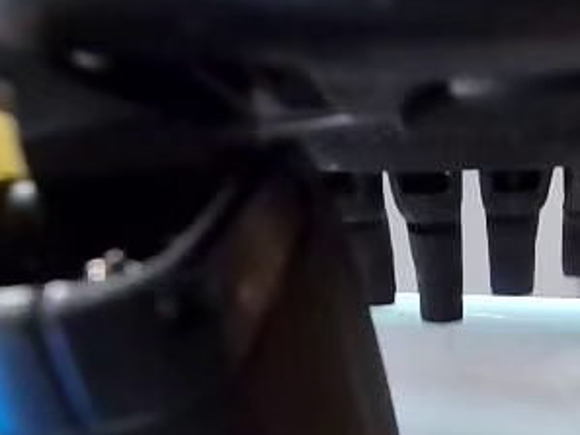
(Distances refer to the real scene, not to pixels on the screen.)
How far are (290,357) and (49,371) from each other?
2.3 centimetres

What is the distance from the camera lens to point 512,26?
69 mm

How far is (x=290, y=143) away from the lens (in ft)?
0.23

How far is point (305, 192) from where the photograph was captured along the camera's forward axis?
0.217 feet

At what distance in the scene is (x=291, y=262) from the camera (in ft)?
0.20

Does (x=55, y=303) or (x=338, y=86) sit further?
(x=338, y=86)

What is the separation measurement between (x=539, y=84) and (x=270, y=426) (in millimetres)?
54

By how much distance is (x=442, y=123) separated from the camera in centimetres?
7.9

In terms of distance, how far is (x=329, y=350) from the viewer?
69 mm

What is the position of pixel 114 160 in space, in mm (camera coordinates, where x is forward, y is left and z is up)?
(62, 16, 5)

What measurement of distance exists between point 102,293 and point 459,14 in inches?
1.91

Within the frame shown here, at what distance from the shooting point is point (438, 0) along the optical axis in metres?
0.07

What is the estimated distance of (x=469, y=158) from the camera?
88 mm

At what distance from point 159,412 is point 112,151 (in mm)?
26

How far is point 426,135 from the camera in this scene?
0.270ft

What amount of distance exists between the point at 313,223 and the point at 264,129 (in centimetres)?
1.1

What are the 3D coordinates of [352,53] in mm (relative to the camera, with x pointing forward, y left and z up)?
(66, -7, 17)

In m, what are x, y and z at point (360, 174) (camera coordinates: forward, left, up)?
(0.115, -0.014, 0.008)
